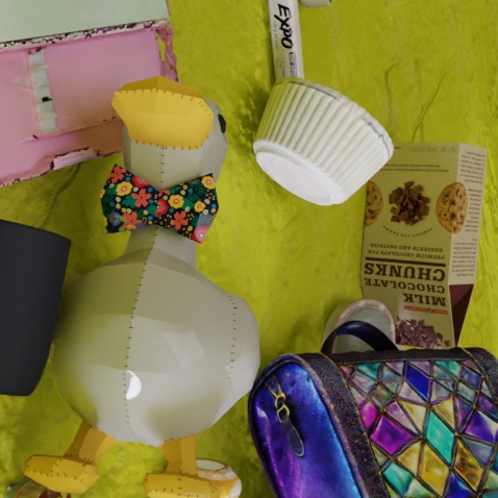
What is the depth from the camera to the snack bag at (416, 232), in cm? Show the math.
Edge pixels: (431, 142), (414, 347)
Actual size across the view ≈ 21.0 cm
Size in the image = √((431 - 414)² + (347 - 142)²) = 206 px
Focal length ≈ 960 px
Depth = focal length × actual size / size in the image = 960 × 21.0 / 206 = 97.9 cm
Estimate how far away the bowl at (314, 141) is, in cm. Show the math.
Edge pixels: (272, 88), (384, 166)
Actual size across the view ≈ 11.4 cm
Size in the image = √((384 - 272)² + (166 - 88)²) = 136 px
Depth = focal length × actual size / size in the image = 960 × 11.4 / 136 = 80.5 cm
